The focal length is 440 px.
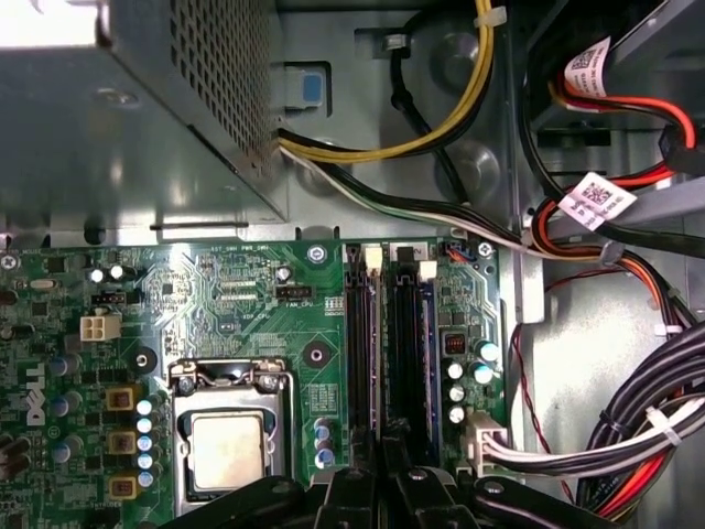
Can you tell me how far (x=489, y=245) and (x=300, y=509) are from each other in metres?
0.138

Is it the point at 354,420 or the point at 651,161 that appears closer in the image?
the point at 354,420

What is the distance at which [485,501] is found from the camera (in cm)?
8.6

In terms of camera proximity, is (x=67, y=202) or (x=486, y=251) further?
(x=486, y=251)

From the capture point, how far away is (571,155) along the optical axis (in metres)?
0.197

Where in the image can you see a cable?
[595, 200]

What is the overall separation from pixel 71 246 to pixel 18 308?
3.4cm

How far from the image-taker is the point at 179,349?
18.7 centimetres

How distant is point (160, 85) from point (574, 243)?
162mm

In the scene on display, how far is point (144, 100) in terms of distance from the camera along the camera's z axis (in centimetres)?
6.3

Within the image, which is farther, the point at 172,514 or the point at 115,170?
the point at 172,514

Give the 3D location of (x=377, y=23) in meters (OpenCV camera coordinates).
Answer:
(0.012, -0.116, 0.203)

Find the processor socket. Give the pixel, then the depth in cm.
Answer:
[228, 445], 18.1 cm

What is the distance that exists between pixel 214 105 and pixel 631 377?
15.2 cm

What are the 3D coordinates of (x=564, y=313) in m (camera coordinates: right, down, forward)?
(0.101, 0.020, 0.205)

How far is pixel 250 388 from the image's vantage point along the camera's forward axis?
183mm

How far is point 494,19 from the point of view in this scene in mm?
126

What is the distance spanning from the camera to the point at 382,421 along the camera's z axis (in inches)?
6.71

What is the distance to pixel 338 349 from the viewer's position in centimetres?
18.8
